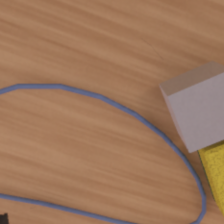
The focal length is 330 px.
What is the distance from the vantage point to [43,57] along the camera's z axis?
0.228 m

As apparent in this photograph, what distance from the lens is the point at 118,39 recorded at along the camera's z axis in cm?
22.5

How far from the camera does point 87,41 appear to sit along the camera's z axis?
0.225 m

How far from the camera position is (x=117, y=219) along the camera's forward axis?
25.9cm

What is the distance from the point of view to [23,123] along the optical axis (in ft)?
0.786

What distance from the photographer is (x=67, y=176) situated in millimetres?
251

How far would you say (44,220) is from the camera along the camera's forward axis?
0.856 feet

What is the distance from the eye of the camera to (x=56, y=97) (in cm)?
23.5

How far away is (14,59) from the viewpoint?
22.8cm
